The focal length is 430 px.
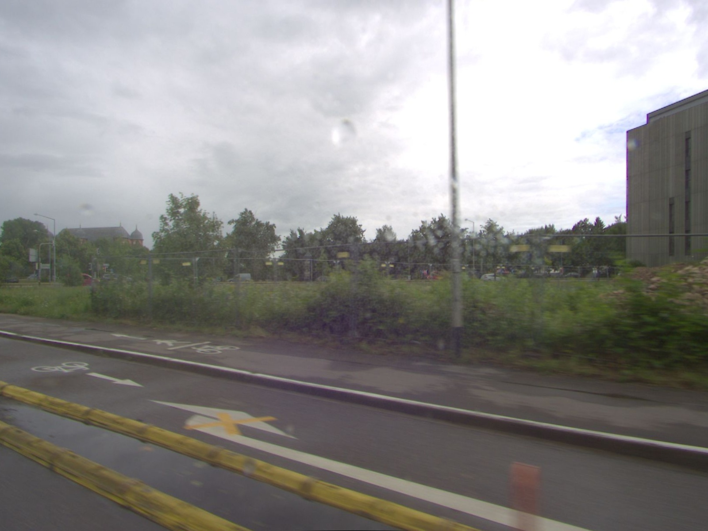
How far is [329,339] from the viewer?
8.76 m

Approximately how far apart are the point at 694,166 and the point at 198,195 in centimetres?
6700

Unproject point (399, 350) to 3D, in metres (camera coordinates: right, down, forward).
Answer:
(0.82, 1.48, 7.84)

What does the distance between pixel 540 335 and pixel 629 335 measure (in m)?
1.25

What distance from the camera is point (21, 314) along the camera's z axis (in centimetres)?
1534

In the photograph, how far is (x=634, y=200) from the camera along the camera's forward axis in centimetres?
6914

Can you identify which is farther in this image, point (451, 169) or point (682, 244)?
point (682, 244)

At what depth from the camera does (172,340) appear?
948 cm

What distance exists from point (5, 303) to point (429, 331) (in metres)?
18.3

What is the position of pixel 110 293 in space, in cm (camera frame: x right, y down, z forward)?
(-792, 88, 1410)

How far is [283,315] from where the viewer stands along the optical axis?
996 centimetres

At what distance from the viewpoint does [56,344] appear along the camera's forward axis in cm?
954

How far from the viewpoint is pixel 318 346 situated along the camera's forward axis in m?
8.56

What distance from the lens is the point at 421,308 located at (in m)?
8.88

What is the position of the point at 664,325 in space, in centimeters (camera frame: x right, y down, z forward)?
(447, 84, 625)

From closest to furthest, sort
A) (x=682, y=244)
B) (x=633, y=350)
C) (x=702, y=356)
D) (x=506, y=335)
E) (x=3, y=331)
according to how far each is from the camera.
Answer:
(x=702, y=356) < (x=633, y=350) < (x=506, y=335) < (x=3, y=331) < (x=682, y=244)

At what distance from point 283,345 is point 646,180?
76.0 meters

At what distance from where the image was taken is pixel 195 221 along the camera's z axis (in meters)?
21.9

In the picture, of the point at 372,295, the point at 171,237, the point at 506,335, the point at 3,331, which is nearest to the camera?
the point at 506,335

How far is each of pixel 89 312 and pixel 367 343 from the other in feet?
35.1

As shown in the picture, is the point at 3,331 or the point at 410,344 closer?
the point at 410,344

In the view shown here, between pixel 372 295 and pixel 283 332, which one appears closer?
pixel 372 295

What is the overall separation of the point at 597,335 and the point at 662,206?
72.2 m
